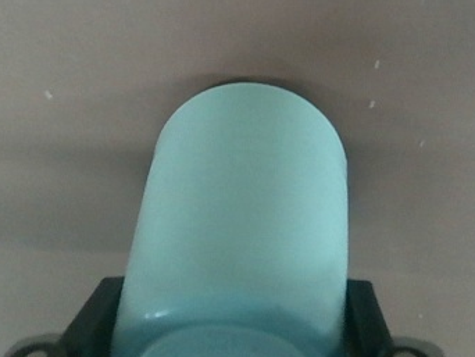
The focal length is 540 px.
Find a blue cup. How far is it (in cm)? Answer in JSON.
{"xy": [227, 347], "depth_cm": 11.8}
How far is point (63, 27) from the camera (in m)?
0.182
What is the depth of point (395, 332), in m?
0.241
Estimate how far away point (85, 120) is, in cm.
19.8
